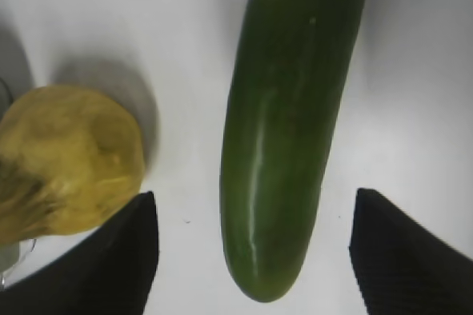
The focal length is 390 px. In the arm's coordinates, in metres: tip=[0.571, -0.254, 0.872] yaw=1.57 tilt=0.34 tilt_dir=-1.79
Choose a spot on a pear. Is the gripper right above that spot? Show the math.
Pear: pixel (64, 162)
Going straight down, the gripper lands at: (284, 165)
Error right in the picture ≈ -0.093 m
Error up in the picture ≈ -0.005 m
Picture right, in the arm's axes = (cos(yaw), sin(yaw)) = (cos(1.57), sin(1.57)) = (0.001, 1.000)
Picture up, in the arm's axes = (-sin(yaw), cos(yaw)) = (-1.000, 0.001)
Move = error right × picture right + error up × picture up = -0.093 × (0.001, 1.000) + (-0.005) × (-1.000, 0.001) = (0.005, -0.093) m
Target = tip + move = (0.571, -0.254) + (0.005, -0.093) = (0.576, -0.347) m
Length of the move = √(0.005² + (-0.093)²) = 0.093 m
Lined up (within 0.02 m)? 0.093 ≥ 0.02, so no
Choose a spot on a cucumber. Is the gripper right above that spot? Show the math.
Cucumber: pixel (288, 118)
Going straight down, the gripper lands at: (284, 165)
Error right in the picture ≈ 0.001 m
Error up in the picture ≈ 0.019 m
Picture right, in the arm's axes = (cos(yaw), sin(yaw)) = (cos(1.57), sin(1.57)) = (0.001, 1.000)
Picture up, in the arm's axes = (-sin(yaw), cos(yaw)) = (-1.000, 0.001)
Move = error right × picture right + error up × picture up = 0.001 × (0.001, 1.000) + 0.019 × (-1.000, 0.001) = (-0.019, 0.001) m
Target = tip + move = (0.571, -0.254) + (-0.019, 0.001) = (0.552, -0.253) m
Length of the move = √((-0.019)² + 0.001²) = 0.019 m
Lined up (within 0.02 m)? 0.019 < 0.02, so yes
